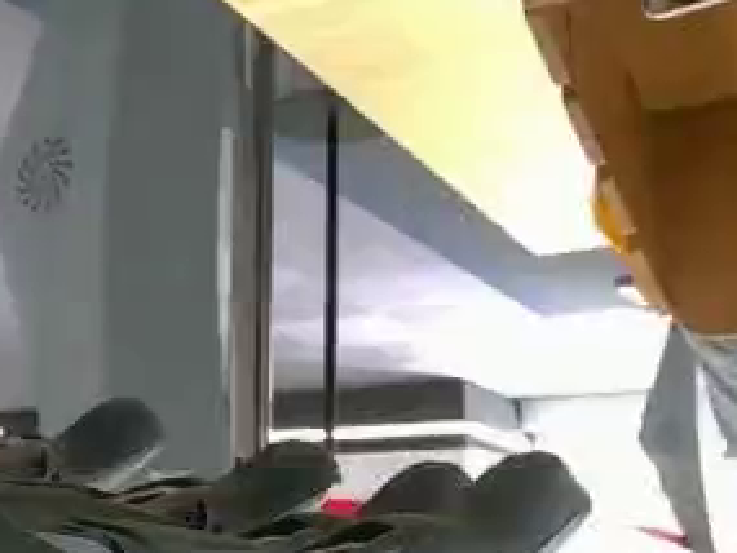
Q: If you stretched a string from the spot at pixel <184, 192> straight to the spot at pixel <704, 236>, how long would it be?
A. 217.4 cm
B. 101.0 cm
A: B
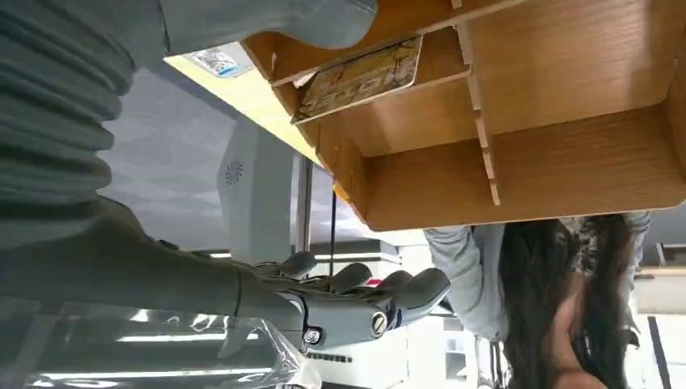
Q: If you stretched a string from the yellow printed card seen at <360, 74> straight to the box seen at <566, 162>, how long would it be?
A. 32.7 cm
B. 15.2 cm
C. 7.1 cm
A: B
